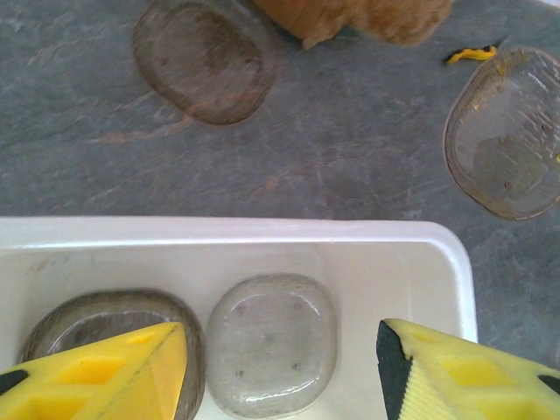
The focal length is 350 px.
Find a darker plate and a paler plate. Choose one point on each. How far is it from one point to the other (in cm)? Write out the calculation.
Darker plate: at (96, 323), depth ≈ 29.6 cm
Paler plate: at (271, 345), depth ≈ 36.7 cm
Gap across the image ≈ 15.8 cm
Depth gap = 36.7 - 29.6 = 7.1 cm
Straight-line distance = √(gap across the image² + depth gap²) = √(15.8² + 7.1²) = 17.3 cm
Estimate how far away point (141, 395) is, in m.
0.068
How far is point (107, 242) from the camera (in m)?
0.161
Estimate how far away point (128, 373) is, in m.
0.065
